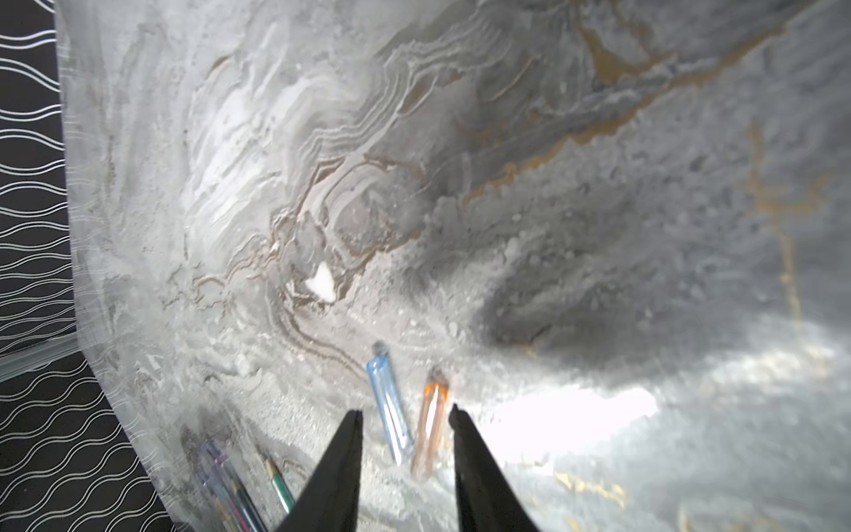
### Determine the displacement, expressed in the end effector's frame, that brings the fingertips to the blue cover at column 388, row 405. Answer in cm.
Left 1.2 centimeters / down 3.2 centimeters / forward 3.4 centimeters.

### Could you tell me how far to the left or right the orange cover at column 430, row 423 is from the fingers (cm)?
Right 0.8 centimeters.

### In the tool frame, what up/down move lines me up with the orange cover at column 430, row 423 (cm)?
Down 3.4 centimeters.

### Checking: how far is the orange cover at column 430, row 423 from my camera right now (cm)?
About 13.5 centimeters.

